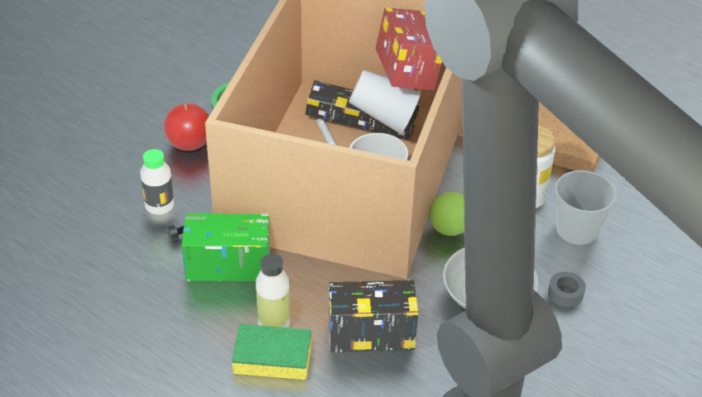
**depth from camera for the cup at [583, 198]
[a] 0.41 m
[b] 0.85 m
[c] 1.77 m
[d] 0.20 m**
[c]

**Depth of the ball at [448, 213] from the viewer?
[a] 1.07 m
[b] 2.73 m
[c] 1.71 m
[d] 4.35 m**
[c]

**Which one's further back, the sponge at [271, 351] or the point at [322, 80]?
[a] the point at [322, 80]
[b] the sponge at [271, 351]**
[a]

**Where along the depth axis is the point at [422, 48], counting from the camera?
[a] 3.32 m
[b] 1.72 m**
[b]

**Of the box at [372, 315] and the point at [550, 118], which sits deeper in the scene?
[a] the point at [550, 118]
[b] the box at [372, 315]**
[a]

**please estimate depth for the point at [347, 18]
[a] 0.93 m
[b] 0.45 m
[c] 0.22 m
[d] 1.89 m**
[d]

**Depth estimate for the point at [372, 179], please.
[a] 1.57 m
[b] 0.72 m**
[a]

